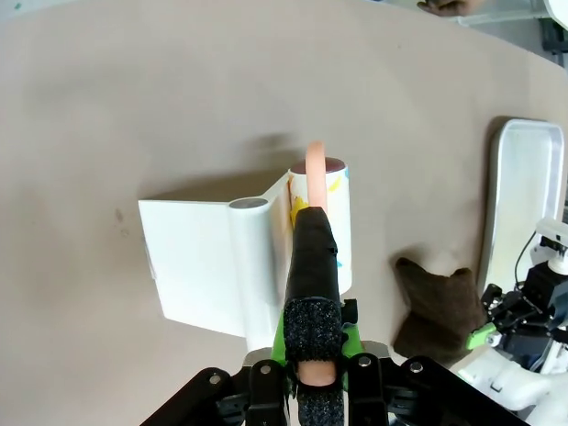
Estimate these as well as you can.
What is the distance between pixel [526, 100] and pixel [537, 300], measured point to point?
A) 20.3 inches
B) 12.9 inches
B) 12.9 inches
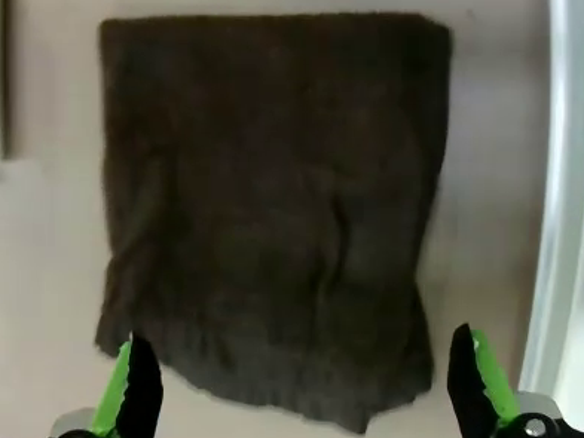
What is the distance between pixel [393, 309] and pixel [503, 327], measured point to point?
A) 1.7 inches
B) 15.1 inches
C) 3.6 inches
D) 7.3 inches
A) 1.7 inches
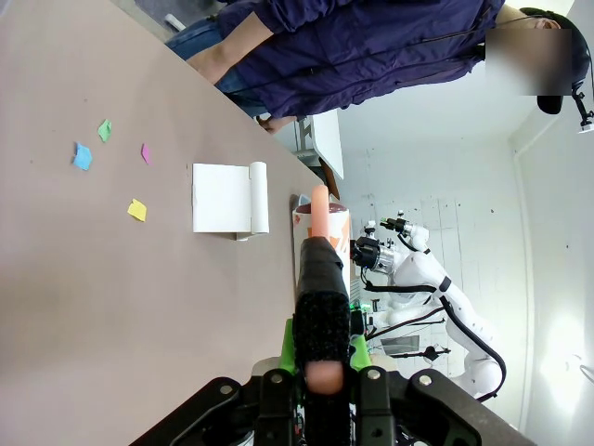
What is the distance between pixel [315, 303] and pixel [221, 66], measured point to point?
A) 25.6 inches
B) 39.1 inches
A) 25.6 inches
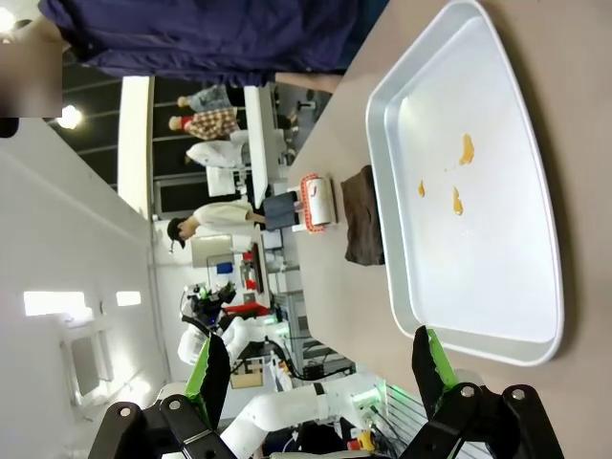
What is the distance between pixel [98, 155] and pixel [156, 194], measured point to point?
A) 13.3 inches
B) 26.3 inches
C) 52.3 inches
D) 103.9 inches
C) 52.3 inches
